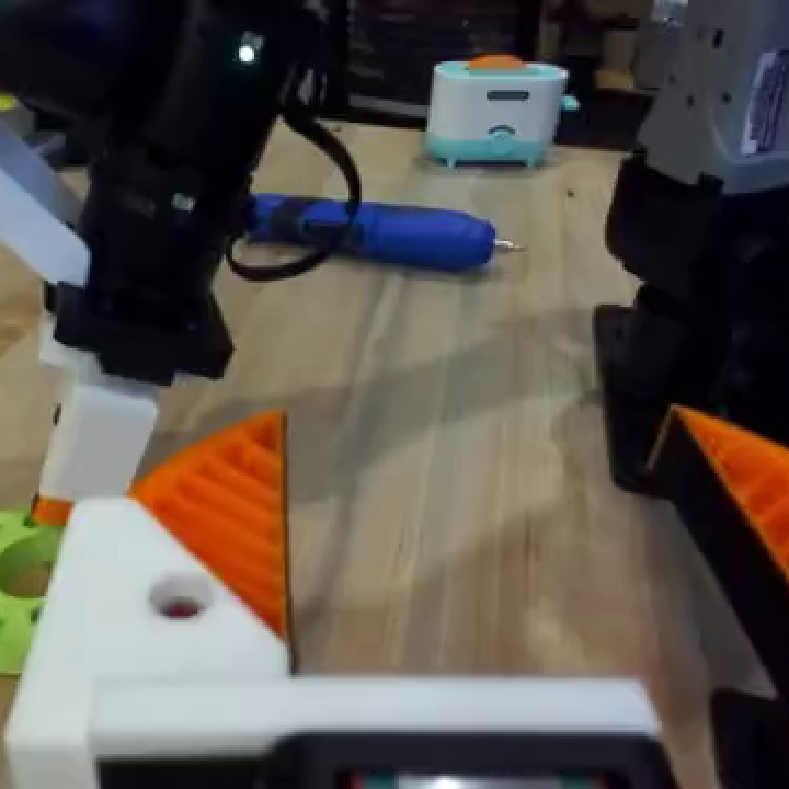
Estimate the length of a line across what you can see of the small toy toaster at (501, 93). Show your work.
Physical span ~ 10.6 cm
Edge pixels: (501, 55), (501, 161)
Apparent span = 161 - 55 = 106 px
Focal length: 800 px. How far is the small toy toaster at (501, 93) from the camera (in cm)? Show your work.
Distance = focal length * physical span / apparent span = 800 * 10.6 / 106 = 80.0 cm
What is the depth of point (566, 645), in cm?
34.8
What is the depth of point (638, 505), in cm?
42.3
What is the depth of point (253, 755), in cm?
10.4
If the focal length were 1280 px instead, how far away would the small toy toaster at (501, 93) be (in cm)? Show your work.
Distance = focal length * physical span / apparent span = 1280 * 10.6 / 106 = 128.0 cm
